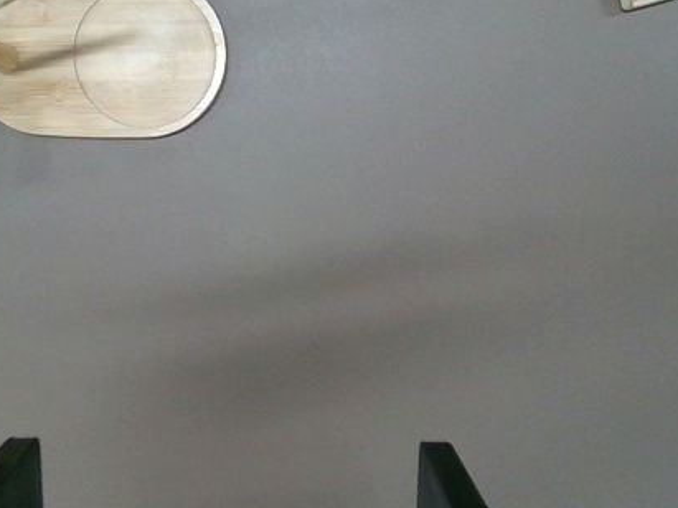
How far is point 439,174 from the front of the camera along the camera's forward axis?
54.7cm

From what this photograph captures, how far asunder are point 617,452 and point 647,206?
0.720ft

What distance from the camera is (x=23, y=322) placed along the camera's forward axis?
54.4 centimetres

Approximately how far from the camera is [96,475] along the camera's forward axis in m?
0.575

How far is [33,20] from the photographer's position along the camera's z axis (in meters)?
0.492

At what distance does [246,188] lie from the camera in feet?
1.763

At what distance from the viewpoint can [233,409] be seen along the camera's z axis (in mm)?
572

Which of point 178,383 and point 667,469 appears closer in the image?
point 178,383

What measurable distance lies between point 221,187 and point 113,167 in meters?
0.095

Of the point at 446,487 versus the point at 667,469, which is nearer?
the point at 446,487

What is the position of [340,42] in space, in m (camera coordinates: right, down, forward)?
(0.001, -0.175, 0.521)

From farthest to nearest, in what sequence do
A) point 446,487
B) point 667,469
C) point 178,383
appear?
1. point 667,469
2. point 178,383
3. point 446,487

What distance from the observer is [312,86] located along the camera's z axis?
0.526 m

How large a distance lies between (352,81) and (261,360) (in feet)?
0.828

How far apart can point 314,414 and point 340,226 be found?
0.170 meters

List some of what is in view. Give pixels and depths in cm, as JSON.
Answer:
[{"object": "rack", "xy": [111, 56], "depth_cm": 50.1}]

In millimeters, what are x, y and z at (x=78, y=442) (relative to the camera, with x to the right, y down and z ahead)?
(-236, 172, 568)

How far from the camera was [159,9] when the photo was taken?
49.6 cm
